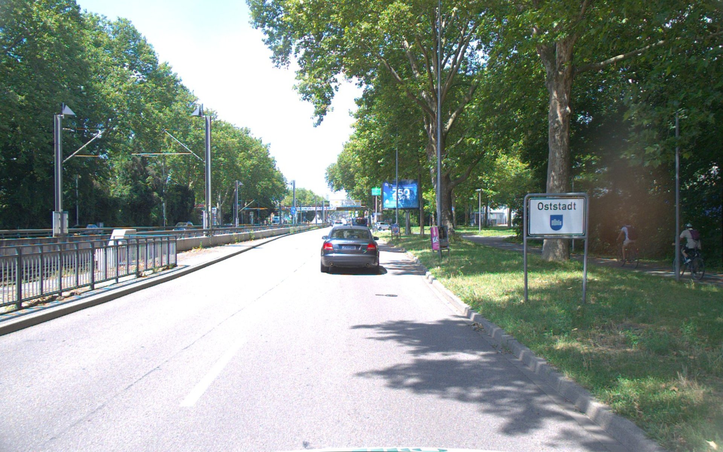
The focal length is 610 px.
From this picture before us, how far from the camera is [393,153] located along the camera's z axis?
166 ft

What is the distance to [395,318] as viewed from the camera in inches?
400

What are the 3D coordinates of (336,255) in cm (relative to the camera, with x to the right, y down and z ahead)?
(-91, 93, 1779)

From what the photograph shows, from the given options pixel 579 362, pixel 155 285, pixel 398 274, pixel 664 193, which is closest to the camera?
pixel 579 362

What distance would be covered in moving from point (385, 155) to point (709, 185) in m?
28.4

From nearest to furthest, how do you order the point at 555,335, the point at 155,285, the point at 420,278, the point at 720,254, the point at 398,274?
the point at 555,335 < the point at 155,285 < the point at 420,278 < the point at 398,274 < the point at 720,254

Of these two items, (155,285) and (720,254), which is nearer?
(155,285)

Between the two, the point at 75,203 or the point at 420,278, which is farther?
the point at 75,203

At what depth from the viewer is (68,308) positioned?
10154 millimetres

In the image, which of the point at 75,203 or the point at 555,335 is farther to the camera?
the point at 75,203

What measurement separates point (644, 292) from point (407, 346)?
6.31 m

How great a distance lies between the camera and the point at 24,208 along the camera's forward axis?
49896 mm

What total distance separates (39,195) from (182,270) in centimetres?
3989

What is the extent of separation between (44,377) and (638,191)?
30.5 m

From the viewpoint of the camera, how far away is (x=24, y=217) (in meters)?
53.0

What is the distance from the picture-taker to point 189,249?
27.7 meters

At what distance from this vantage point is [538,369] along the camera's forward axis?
21.8 feet

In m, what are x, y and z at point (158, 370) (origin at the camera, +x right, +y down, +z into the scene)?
(-2.18, 1.47, 6.34)

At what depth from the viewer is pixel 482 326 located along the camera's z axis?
9.29 metres

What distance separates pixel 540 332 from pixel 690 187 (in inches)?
830

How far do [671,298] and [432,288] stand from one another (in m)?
5.64

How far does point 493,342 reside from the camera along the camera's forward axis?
26.5ft

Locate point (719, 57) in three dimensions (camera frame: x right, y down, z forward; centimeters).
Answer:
(582, -260, 1006)
